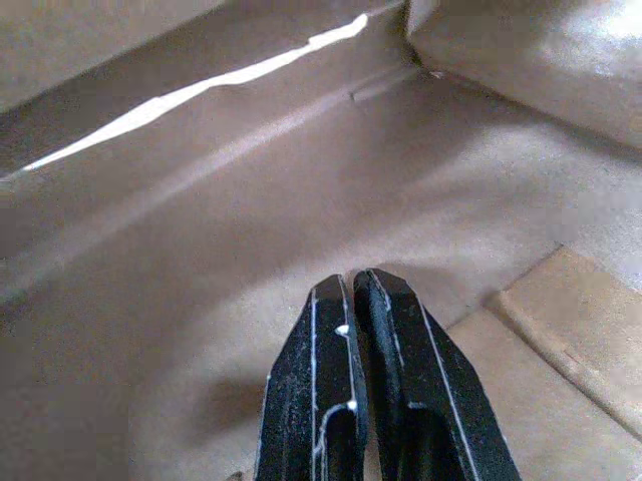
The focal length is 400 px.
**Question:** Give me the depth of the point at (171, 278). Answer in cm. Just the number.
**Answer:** 11

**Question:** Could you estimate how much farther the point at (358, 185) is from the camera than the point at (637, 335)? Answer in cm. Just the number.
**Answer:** 4

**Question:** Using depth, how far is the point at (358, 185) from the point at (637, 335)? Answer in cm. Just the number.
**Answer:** 8

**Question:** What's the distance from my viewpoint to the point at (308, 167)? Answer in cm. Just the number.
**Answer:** 13

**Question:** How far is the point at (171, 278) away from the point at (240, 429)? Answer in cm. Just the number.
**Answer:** 5

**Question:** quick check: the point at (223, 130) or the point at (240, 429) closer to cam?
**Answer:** point at (240, 429)

